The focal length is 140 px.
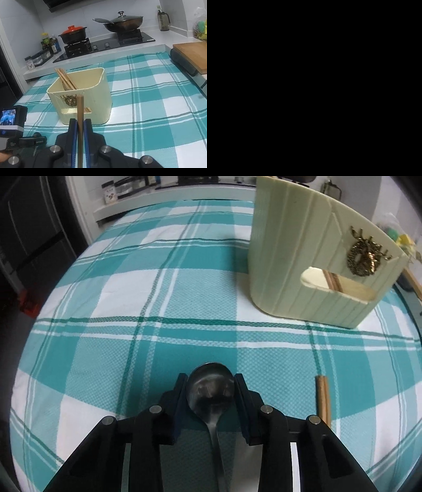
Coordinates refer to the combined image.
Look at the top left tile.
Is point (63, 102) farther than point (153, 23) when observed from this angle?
No

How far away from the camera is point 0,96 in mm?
993

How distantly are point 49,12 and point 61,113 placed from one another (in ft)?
4.102

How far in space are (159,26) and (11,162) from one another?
1.414 meters

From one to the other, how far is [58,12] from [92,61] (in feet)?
2.627

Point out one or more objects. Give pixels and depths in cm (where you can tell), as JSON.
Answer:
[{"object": "wok", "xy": [123, 22], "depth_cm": 84.6}, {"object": "wooden board", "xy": [204, 56]}, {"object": "single upright chopstick", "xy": [79, 143]}, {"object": "holder", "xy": [82, 95]}, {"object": "red-lidded pot", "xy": [73, 34], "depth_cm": 97.4}]

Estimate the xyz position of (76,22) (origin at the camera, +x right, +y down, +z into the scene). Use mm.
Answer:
(-252, -621, 1242)

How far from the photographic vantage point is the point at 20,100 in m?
0.638

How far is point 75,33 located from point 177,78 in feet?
2.622

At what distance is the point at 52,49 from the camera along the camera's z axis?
1250mm

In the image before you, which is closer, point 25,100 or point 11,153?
point 11,153

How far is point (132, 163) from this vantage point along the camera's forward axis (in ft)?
0.219

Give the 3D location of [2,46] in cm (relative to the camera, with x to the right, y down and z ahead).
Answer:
(-70.9, -28.3, 73.8)

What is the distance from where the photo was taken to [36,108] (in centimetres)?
52.6

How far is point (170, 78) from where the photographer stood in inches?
19.24

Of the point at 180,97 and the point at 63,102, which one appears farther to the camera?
the point at 180,97

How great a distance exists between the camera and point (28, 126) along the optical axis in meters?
0.427

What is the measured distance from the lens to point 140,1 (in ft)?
3.537
